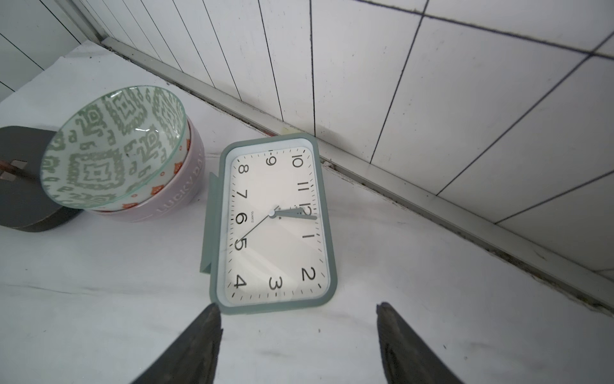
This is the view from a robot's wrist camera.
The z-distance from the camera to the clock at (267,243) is 18.0 centimeters.
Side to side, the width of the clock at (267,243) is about 10.5 centimeters.
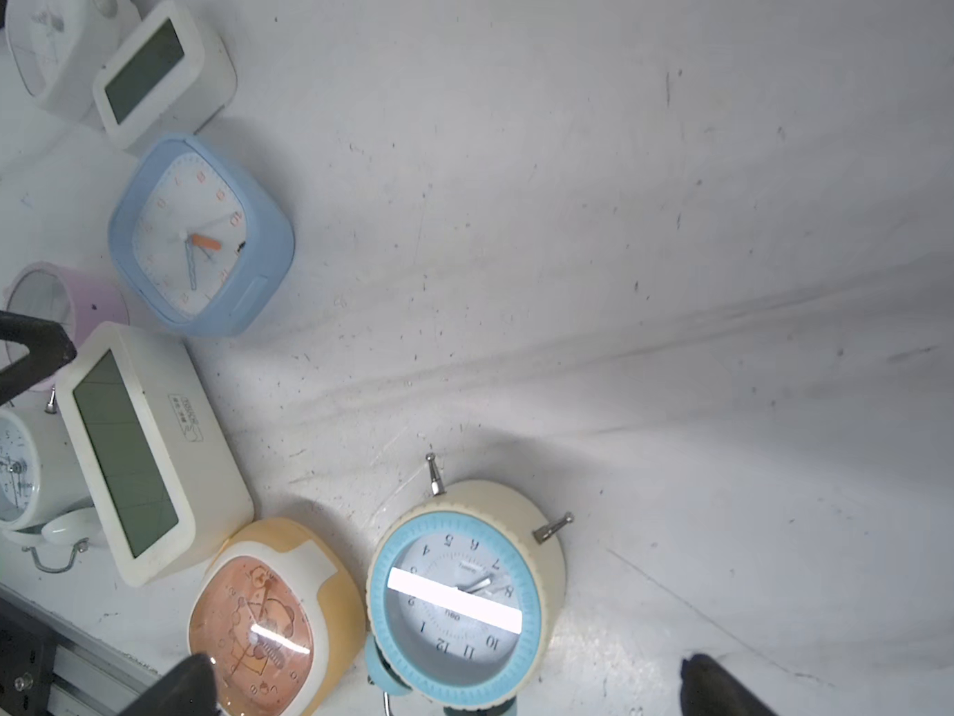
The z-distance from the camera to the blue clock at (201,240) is 26.9 centimeters.
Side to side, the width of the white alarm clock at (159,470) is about 8.4 centimeters.
